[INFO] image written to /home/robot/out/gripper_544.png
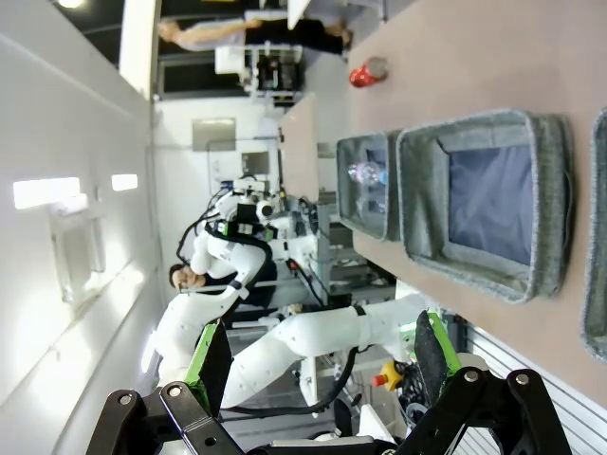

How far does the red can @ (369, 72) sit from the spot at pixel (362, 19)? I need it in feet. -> 8.7 feet
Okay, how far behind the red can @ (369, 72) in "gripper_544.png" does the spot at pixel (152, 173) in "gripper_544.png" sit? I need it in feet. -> 15.9 feet
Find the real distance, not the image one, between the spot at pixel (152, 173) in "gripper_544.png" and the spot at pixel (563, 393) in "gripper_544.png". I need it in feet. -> 20.1 feet
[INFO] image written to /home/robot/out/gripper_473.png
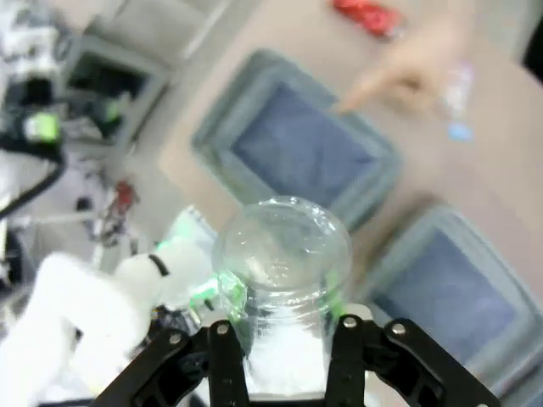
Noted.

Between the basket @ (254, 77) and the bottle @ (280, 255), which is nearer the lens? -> the bottle
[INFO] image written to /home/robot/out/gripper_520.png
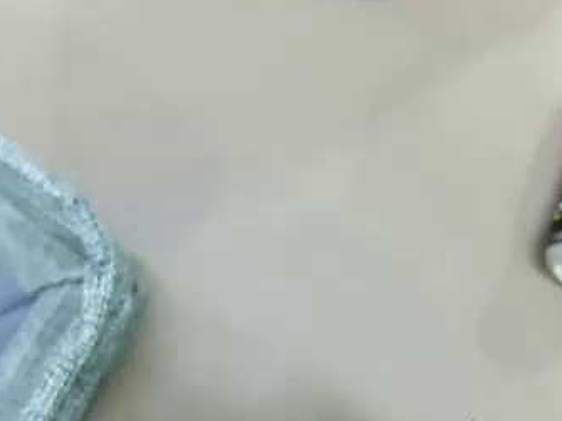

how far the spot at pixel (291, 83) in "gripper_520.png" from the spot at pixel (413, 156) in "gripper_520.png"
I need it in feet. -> 0.2 feet
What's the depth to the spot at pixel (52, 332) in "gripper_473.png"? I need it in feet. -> 1.3 feet
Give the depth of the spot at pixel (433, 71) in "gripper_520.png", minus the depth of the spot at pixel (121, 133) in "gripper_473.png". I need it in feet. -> -4.4 feet
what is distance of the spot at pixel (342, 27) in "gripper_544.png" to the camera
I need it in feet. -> 10.2 feet
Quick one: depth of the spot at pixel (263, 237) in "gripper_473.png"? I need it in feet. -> 0.4 feet
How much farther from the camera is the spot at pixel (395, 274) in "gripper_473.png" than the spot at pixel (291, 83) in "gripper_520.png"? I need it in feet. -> 0.6 feet
